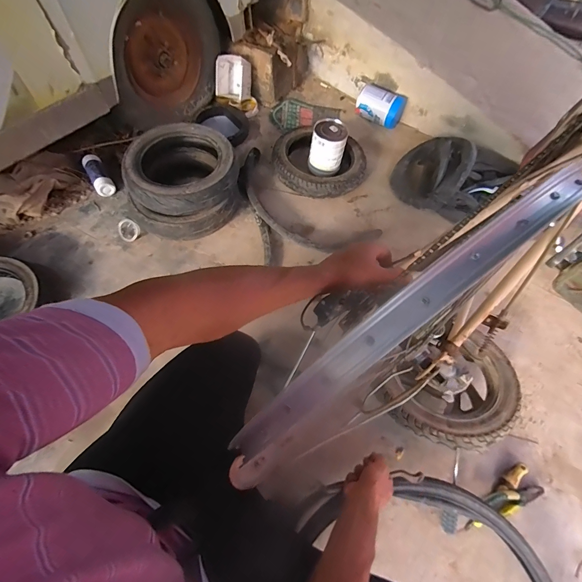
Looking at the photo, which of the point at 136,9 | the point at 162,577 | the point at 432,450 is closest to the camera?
the point at 162,577

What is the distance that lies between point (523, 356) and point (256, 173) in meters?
1.141

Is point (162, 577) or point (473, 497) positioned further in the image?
point (473, 497)

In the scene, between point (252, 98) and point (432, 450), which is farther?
point (252, 98)

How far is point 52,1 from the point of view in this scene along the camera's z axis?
2.671 feet

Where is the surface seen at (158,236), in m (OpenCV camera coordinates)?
(-0.448, -0.184, 1.106)

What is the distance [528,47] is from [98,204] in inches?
85.22

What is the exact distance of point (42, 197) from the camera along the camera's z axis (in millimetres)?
1101

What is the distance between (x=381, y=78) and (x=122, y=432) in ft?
5.355

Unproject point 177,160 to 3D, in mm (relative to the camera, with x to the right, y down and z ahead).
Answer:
(-405, -464, 1161)

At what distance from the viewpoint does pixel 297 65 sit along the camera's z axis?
1500mm

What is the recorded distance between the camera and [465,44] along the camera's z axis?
5.314 feet

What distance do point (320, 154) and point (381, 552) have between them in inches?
47.35

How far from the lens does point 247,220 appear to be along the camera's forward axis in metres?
1.168

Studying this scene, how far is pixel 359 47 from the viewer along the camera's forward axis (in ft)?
4.730

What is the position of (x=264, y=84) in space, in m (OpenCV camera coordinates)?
(-0.115, -0.908, 1.435)

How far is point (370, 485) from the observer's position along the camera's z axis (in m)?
0.557

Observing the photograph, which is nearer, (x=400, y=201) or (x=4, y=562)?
(x=4, y=562)

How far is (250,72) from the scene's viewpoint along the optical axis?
1.405m

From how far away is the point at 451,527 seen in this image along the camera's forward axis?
28.85 inches

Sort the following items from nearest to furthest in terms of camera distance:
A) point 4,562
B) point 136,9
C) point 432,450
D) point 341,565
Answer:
point 4,562
point 341,565
point 432,450
point 136,9

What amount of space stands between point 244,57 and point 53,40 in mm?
734

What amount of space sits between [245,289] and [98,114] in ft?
3.526
